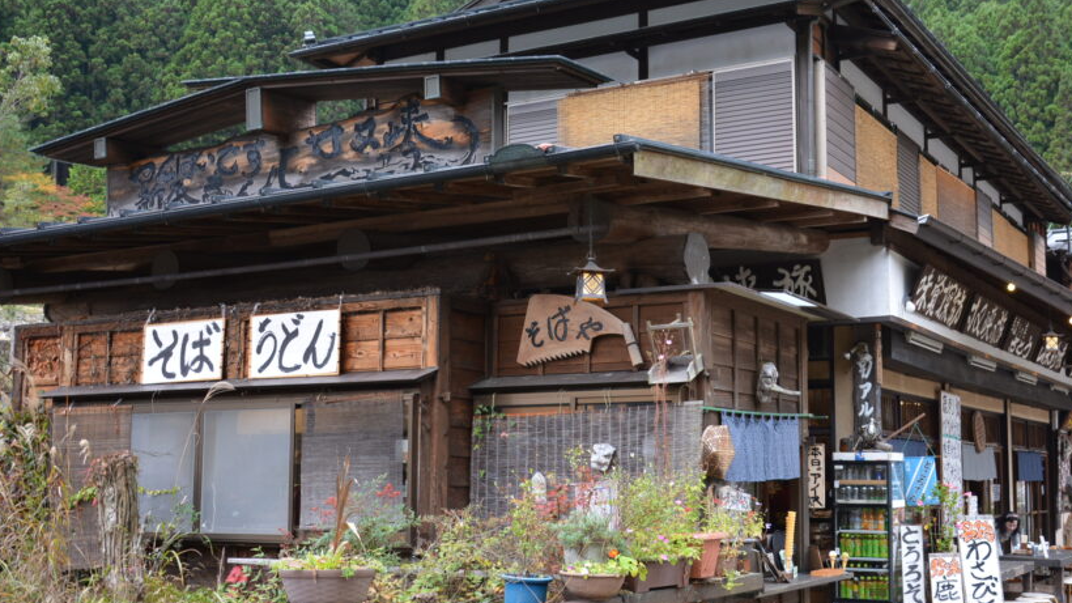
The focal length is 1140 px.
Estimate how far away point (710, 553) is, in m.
8.199
